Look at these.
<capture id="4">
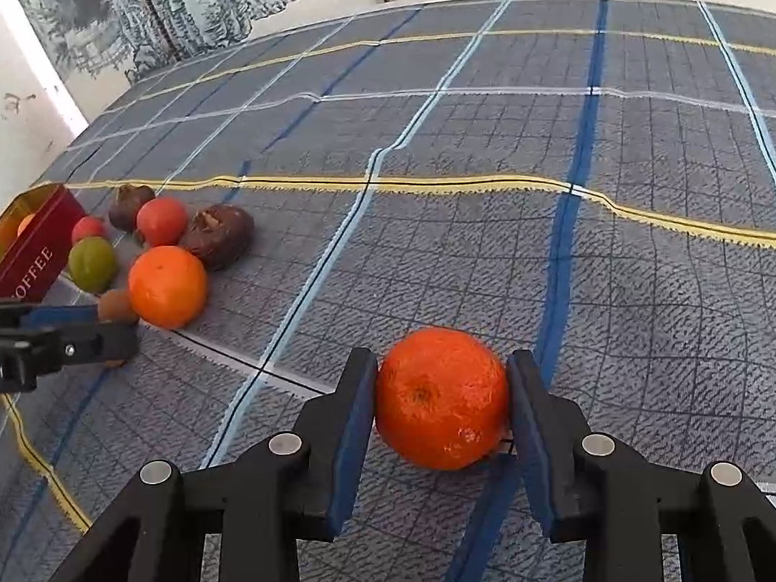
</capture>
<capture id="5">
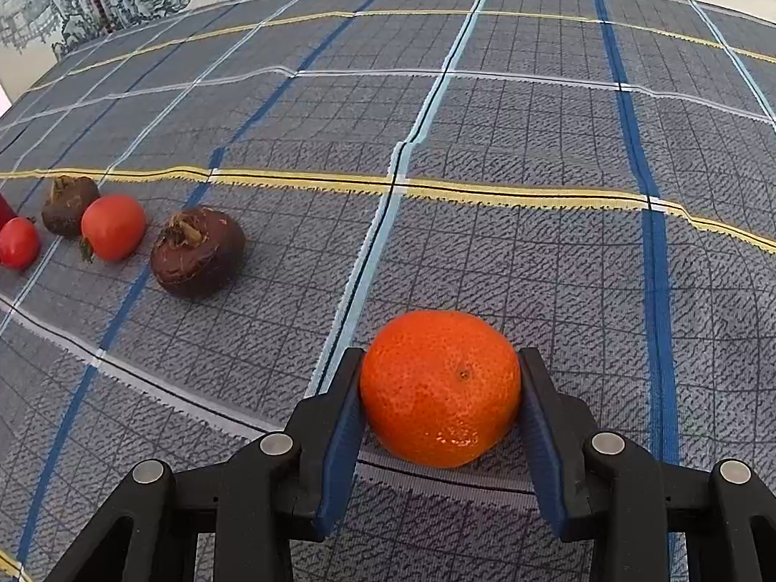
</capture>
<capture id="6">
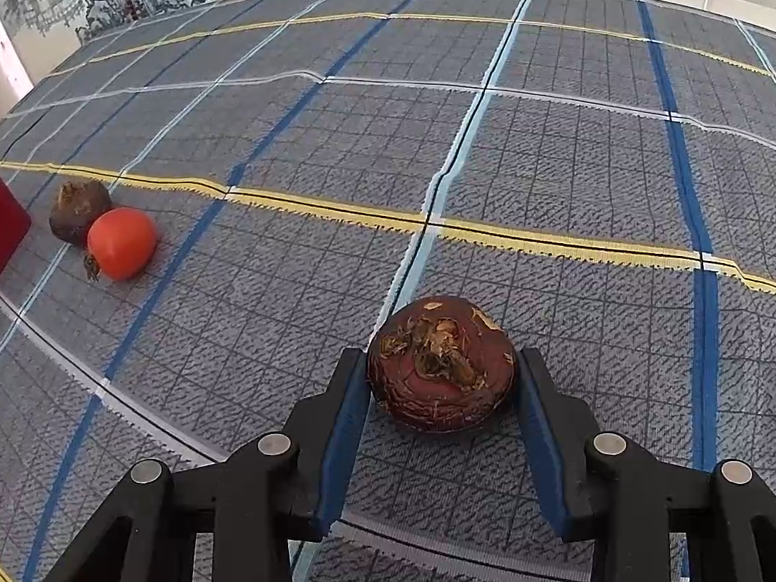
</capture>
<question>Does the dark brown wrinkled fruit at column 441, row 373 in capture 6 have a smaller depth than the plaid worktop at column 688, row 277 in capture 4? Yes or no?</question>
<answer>yes</answer>
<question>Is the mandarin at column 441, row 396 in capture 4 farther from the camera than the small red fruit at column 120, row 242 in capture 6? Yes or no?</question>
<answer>no</answer>
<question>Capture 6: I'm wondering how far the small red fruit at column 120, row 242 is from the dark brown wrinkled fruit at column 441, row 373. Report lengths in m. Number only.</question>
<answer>0.148</answer>
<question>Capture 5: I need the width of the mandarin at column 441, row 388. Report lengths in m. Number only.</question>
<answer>0.040</answer>
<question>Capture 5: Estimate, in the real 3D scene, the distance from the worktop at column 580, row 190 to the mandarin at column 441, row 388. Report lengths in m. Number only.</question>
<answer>0.112</answer>
